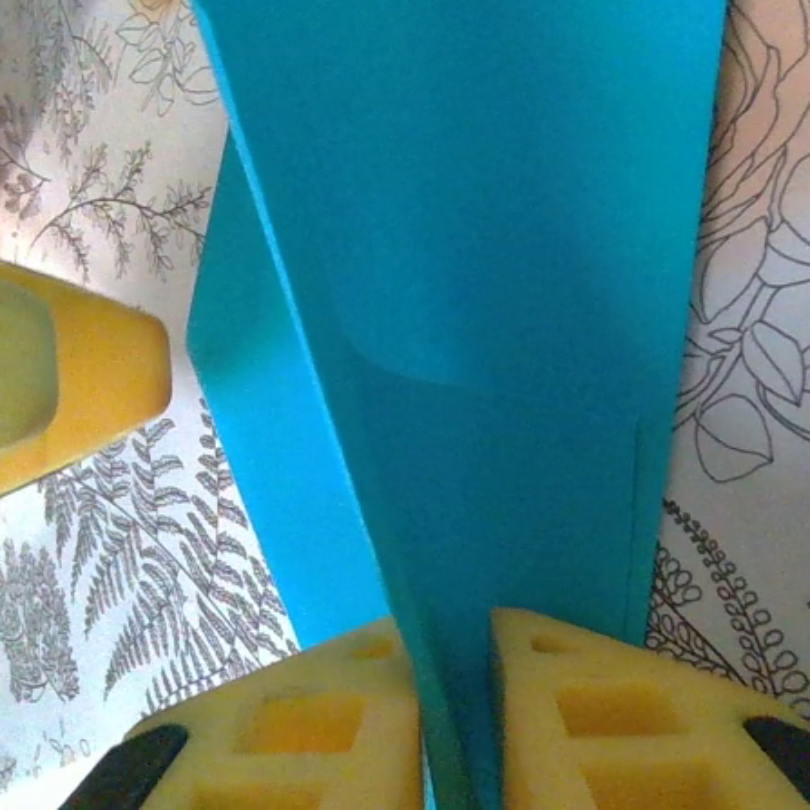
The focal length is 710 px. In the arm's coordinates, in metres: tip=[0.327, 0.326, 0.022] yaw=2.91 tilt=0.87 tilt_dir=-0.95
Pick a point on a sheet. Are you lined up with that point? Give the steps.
Sheet: at (457, 711)
Spot straight below the gripper: (500, 630)
Error right in the image ≈ 0.008 m, after correcting for the viewing angle (in raw pixels, the point is left of the landing spot)
Error up in the image ≈ -0.003 m
Image right, in the arm's axes = (cos(yaw), sin(yaw)) = (cos(2.91), sin(2.91)) = (-0.973, 0.230)
Image up, in the arm's axes = (-sin(yaw), cos(yaw)) = (-0.230, -0.973)
Move = error right * image right + error up * image up = 0.008 * (-0.973, 0.230) + (-0.003) * (-0.230, -0.973) = (-0.007, 0.005) m
New position = tip + move = (0.327, 0.326) + (-0.007, 0.005) = (0.320, 0.331) m
Distance to move = sqrt((-0.007)^2 + 0.005^2) = 0.009 m
Lined up (within 0.02 m)? 0.009 < 0.02, so yes
